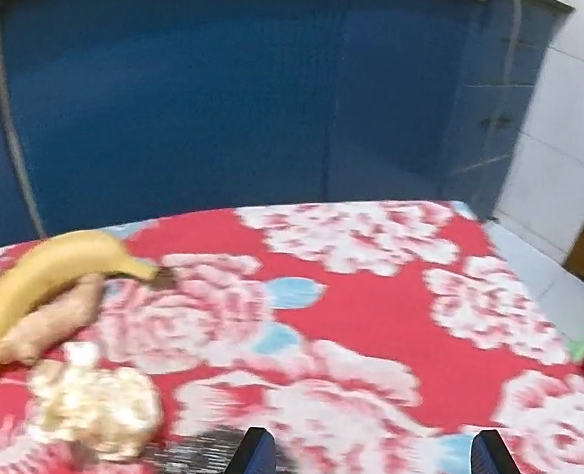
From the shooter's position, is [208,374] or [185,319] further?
[185,319]

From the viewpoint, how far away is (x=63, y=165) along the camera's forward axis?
0.455m

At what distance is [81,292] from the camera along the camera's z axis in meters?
0.266

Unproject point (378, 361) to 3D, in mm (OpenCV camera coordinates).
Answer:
(50, 72, 237)

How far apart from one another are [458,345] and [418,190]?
75.8 centimetres

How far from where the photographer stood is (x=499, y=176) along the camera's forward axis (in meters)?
1.211

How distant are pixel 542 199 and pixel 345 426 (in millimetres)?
1251

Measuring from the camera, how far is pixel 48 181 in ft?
1.476

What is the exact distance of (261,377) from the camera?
0.750 feet

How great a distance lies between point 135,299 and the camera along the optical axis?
11.12 inches

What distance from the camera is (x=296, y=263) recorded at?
31.0 centimetres

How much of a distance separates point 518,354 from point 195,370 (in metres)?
0.204

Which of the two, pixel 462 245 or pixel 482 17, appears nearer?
pixel 462 245

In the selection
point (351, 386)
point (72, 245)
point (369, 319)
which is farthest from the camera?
point (72, 245)

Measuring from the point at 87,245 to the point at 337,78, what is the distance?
0.489 meters

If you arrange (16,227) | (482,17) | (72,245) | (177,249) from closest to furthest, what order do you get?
1. (72,245)
2. (177,249)
3. (16,227)
4. (482,17)

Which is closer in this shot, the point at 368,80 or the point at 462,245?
the point at 462,245

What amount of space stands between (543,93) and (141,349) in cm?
125.3

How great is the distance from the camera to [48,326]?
0.792 ft

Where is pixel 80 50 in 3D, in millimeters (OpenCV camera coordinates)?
(-240, -215, 400)

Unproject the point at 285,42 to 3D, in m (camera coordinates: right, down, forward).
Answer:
(-0.020, -0.275, 0.557)

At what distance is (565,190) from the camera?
1.099 meters

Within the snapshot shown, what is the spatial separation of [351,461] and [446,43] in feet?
2.595
